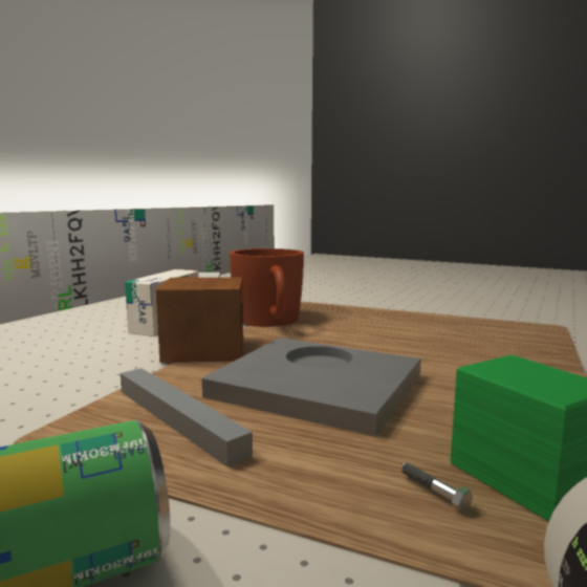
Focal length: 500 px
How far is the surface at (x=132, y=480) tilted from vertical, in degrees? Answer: 40°
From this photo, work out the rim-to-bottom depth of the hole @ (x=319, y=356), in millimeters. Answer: 8 mm
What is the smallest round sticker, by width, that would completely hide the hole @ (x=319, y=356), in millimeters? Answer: 52 mm
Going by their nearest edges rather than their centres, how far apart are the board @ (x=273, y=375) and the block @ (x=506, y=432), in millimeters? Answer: 45 mm
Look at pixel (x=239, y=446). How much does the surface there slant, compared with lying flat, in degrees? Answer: 90°
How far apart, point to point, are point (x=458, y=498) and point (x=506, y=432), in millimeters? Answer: 37 mm
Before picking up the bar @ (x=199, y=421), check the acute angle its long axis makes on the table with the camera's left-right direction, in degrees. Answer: 48°
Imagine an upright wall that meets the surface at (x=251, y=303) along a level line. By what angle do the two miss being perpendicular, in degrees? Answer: 84°
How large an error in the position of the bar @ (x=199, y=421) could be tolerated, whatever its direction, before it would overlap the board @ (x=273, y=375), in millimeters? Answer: 22 mm
